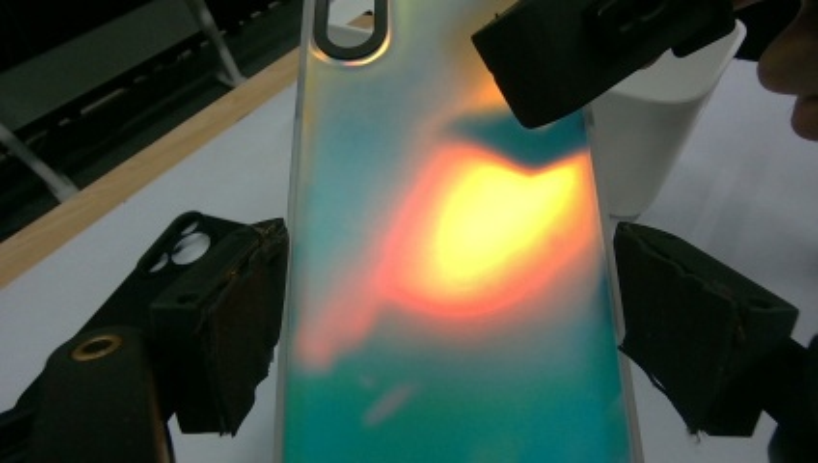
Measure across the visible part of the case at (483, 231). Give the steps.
Real size ≈ 6.6 cm
Opposite edges: (292, 231), (602, 231)
Size in the image = 602 − 292 = 310 px
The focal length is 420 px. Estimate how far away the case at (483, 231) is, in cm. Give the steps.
Depth = focal length × real size ÷ size in the image = 420 × 6.6 ÷ 310 = 8.9 cm
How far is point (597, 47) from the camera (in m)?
0.078
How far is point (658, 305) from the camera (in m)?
0.074
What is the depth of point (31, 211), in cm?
143.7
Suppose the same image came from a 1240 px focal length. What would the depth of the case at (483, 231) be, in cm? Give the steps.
Depth = focal length × real size ÷ size in the image = 1240 × 6.6 ÷ 310 = 26.4 cm
